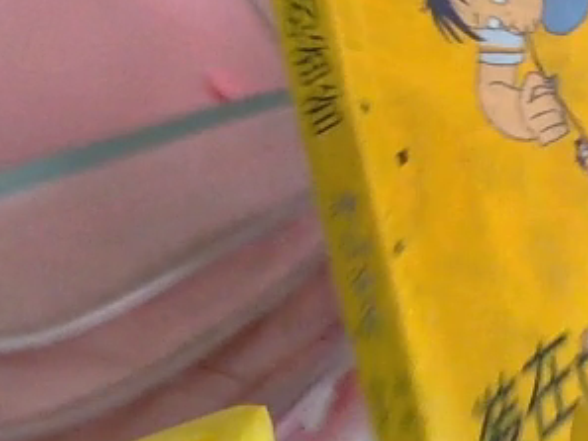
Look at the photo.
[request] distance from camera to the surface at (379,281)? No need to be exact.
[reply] 12 cm
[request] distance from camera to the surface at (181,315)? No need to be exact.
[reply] 30 cm
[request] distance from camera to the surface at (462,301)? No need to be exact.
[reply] 13 cm
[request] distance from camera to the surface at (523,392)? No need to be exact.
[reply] 13 cm
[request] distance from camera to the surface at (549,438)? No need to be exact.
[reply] 13 cm
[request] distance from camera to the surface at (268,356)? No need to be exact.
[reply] 32 cm
